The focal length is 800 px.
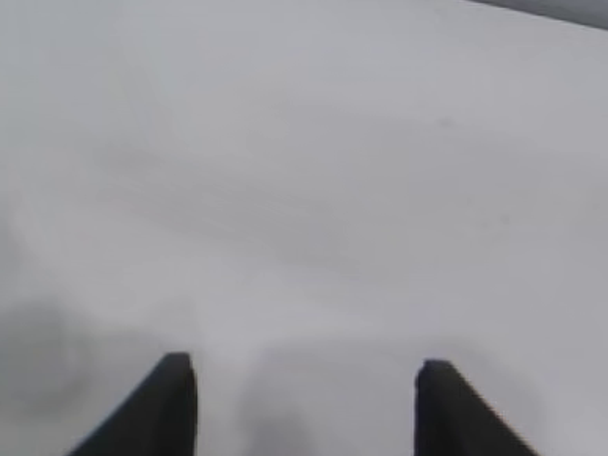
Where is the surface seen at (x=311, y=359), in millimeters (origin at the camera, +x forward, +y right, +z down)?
(199, 2, 32)

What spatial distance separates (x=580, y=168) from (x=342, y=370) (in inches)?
4.14

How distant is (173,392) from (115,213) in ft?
0.413

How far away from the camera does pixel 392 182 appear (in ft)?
0.780

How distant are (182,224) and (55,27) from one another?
96 millimetres

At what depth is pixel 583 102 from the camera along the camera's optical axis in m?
0.267

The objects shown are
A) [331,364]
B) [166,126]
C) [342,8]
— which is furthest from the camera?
[342,8]

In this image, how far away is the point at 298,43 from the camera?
10.80 inches

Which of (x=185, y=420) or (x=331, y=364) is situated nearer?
(x=185, y=420)

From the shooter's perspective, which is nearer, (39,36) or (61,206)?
(61,206)

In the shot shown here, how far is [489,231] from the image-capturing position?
9.02 inches

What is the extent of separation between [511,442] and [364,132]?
0.533ft

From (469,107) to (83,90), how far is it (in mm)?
123

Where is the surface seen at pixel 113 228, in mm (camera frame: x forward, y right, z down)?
(219, -52, 0)

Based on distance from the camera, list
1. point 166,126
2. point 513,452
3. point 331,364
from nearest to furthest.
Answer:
1. point 513,452
2. point 331,364
3. point 166,126

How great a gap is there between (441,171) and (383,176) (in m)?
0.018

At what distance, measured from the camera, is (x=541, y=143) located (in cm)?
25.3

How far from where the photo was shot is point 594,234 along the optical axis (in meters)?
0.231

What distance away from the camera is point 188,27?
0.902 feet

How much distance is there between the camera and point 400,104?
0.851 feet

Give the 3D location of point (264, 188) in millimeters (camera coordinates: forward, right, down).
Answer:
(233, -12, -11)

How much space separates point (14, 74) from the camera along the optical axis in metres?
0.254

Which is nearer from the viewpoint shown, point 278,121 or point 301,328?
point 301,328
